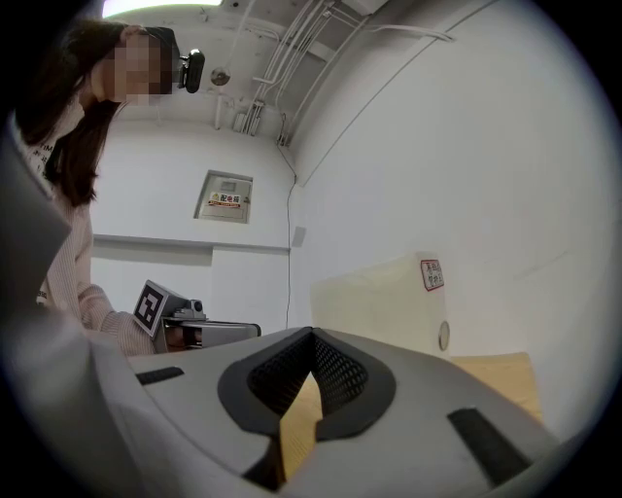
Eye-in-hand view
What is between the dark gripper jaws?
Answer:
a flat tan piece
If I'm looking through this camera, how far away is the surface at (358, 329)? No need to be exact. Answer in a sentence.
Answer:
I'd estimate 174 millimeters.
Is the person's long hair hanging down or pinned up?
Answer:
The person's long hair is hanging down.
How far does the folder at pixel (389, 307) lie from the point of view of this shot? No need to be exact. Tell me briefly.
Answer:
Roughly 138 millimeters.
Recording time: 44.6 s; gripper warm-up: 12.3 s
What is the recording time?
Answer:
44.6 s
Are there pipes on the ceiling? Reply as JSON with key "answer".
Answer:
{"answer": "yes"}
